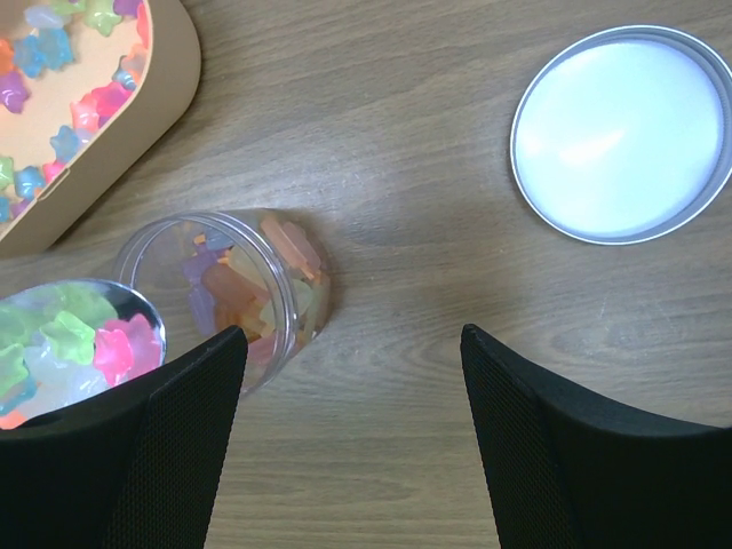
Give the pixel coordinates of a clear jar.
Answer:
[246,286]

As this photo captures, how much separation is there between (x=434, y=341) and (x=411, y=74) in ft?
0.416

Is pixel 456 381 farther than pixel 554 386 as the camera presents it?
Yes

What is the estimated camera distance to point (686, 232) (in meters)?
0.189

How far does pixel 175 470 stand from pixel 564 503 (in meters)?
0.078

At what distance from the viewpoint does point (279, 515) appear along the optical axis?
0.264 m

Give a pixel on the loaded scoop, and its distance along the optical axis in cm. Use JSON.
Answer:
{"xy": [69, 343], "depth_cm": 16.3}

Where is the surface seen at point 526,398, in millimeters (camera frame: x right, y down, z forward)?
(31, 24, 88)

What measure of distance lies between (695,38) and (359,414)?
0.729 feet

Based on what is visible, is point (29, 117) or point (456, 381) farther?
point (29, 117)

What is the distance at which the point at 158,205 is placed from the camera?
0.249 metres

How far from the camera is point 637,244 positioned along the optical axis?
194 millimetres

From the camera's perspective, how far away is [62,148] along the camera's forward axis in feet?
0.800

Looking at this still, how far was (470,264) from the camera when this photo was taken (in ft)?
0.699

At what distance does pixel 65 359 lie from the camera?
16.4 cm

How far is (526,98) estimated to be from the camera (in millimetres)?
187

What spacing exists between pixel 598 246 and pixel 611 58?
0.078 meters

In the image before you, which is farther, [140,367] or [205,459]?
[140,367]

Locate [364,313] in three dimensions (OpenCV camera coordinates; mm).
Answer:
(-2, 19, 230)
